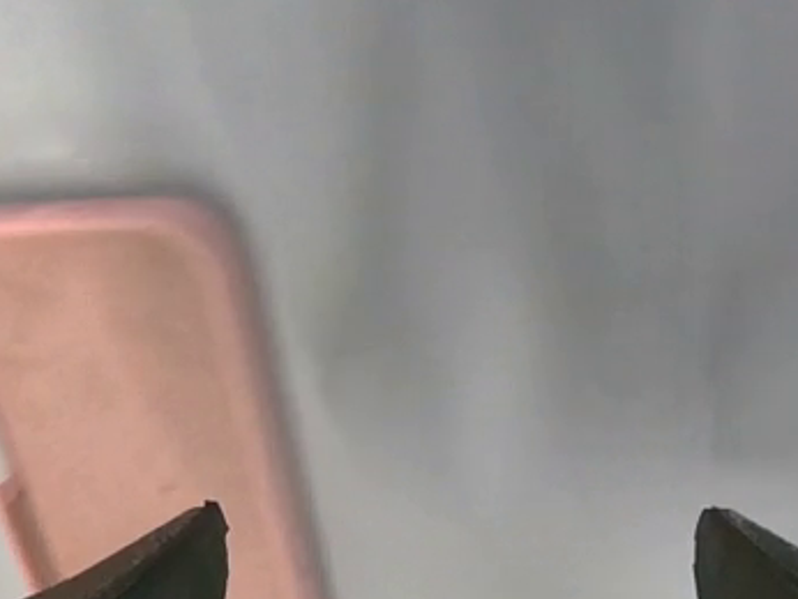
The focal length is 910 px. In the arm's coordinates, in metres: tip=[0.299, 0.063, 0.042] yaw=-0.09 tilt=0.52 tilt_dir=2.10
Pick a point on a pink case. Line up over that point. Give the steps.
Pink case: at (91, 325)
Going straight down, the gripper lands at: (511, 443)
Error right in the picture ~ -0.088 m
Error up in the picture ~ 0.017 m
Picture right, in the arm's axes = (cos(yaw), sin(yaw)) = (cos(-0.09), sin(-0.09)) = (0.996, -0.090)
Picture up, in the arm's axes = (-sin(yaw), cos(yaw)) = (0.090, 0.996)
Move = error right * picture right + error up * picture up = -0.088 * (0.996, -0.090) + 0.017 * (0.090, 0.996) = (-0.086, 0.025) m
New position = tip + move = (0.299, 0.063) + (-0.086, 0.025) = (0.213, 0.088) m
Distance to move = sqrt((-0.086)**2 + 0.025**2) = 0.090 m
Lined up before moving (within 0.02 m)? 0.090 >= 0.02, so no
